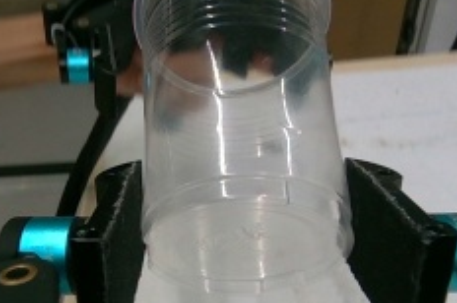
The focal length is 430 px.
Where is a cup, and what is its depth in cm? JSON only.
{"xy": [247, 201], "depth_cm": 8.2}
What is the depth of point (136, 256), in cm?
9.7
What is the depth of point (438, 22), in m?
1.840
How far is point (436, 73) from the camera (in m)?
0.563
